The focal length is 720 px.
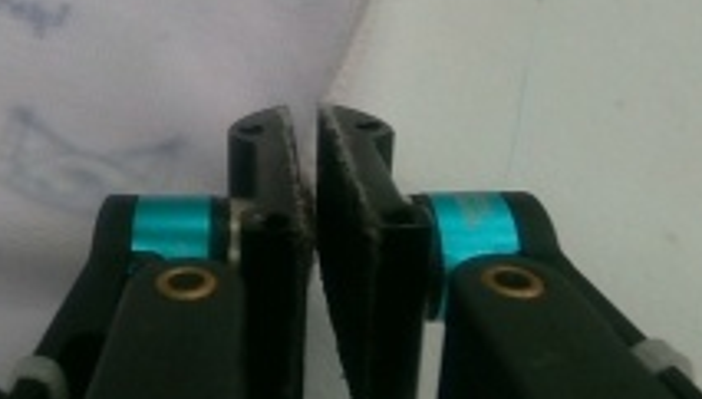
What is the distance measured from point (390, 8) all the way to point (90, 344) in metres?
0.097

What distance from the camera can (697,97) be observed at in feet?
0.495

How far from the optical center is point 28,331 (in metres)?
0.087

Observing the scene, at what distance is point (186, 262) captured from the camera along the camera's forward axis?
7.1cm

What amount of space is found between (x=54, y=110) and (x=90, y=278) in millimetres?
43

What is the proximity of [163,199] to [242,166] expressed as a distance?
0.61 inches

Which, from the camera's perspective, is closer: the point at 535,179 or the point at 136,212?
the point at 136,212

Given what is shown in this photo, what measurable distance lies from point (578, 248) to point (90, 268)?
0.086 meters

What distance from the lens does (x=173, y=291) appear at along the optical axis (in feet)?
0.219

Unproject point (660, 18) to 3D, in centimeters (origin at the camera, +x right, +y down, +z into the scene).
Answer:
(6.4, -3.8, 15.9)

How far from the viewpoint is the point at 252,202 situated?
3.22 inches

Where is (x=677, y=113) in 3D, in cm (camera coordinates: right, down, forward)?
(6.1, -1.7, 14.8)

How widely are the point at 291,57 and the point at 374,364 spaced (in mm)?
57

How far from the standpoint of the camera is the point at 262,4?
0.410 feet

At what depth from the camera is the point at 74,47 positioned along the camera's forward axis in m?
0.112

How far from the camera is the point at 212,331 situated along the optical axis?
6.2 cm

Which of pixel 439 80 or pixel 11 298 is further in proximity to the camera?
pixel 439 80

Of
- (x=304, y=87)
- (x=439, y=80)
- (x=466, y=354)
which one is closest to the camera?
(x=466, y=354)

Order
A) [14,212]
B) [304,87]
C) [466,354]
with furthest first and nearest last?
[304,87], [14,212], [466,354]

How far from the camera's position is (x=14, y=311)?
8.8 cm

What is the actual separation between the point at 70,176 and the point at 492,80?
82 millimetres

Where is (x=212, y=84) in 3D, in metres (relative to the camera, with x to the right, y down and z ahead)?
(-0.022, -0.019, 0.112)

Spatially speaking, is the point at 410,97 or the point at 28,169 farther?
the point at 410,97
